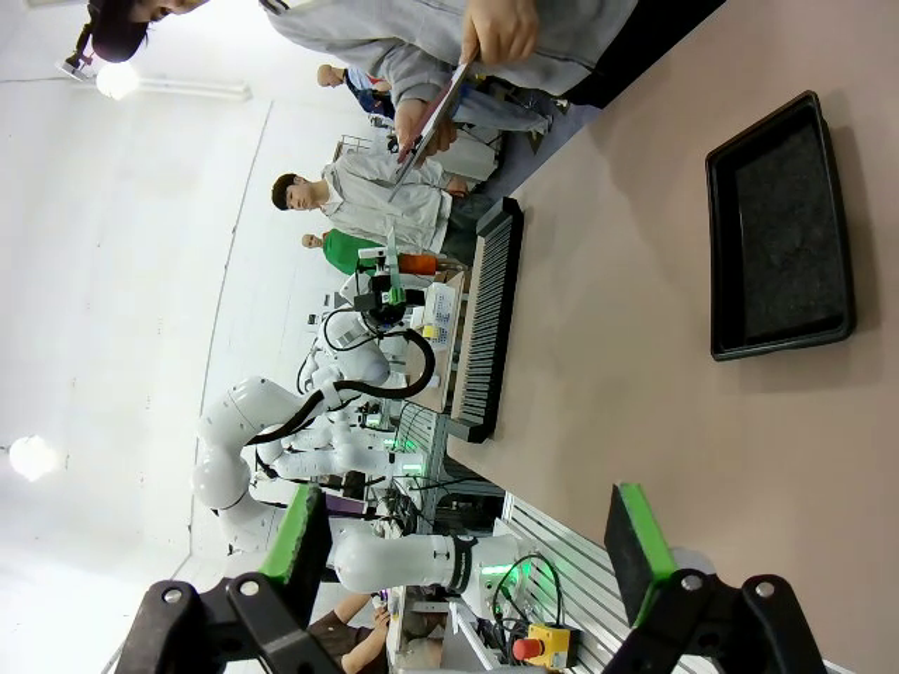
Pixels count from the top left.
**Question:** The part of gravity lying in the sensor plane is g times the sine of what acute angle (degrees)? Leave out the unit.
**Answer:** 77

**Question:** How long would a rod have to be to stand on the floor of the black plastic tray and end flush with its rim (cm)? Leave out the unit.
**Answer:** 1.8

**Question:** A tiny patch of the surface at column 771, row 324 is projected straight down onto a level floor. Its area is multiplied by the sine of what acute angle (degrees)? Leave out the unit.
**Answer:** 85

